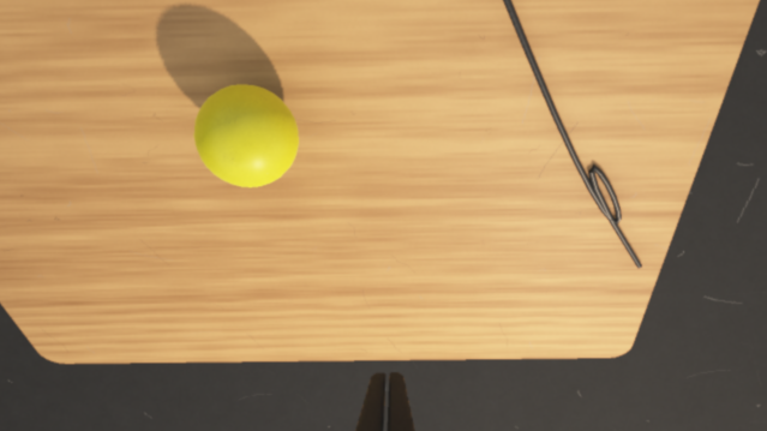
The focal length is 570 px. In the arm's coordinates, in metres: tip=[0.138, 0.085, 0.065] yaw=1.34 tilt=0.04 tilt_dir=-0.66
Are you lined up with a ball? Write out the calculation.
Ball: at (246, 136)
Spot straight below the gripper: (402, 113)
Error right in the picture ≈ -0.059 m
Error up in the picture ≈ 0.012 m (as if seen from straight overhead; perspective puts the point's pixel below the landing spot)
Picture right, in the arm's axes = (cos(yaw), sin(yaw)) = (cos(1.34), sin(1.34)) = (0.229, 0.973)
Picture up, in the arm's axes = (-sin(yaw), cos(yaw)) = (-0.973, 0.229)
Move = error right × picture right + error up × picture up = -0.059 × (0.229, 0.973) + 0.012 × (-0.973, 0.229) = (-0.025, -0.055) m
Target = tip + move = (0.138, 0.085) + (-0.025, -0.055) = (0.113, 0.030) m
Distance to move = √((-0.025)² + (-0.055)²) = 0.060 m
Lined up (within 0.02 m)? 0.060 ≥ 0.02, so no
